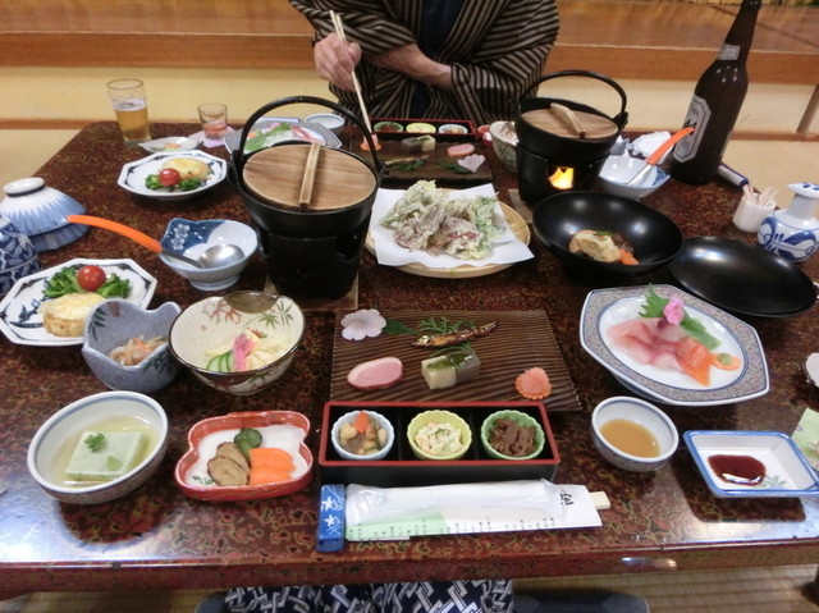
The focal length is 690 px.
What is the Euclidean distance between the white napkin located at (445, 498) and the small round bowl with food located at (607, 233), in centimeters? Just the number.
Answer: 43
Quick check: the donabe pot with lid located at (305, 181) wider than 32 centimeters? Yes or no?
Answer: No
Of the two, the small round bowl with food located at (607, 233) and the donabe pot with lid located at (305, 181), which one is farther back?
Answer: small round bowl with food
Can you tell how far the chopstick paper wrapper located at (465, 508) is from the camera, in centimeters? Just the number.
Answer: 57
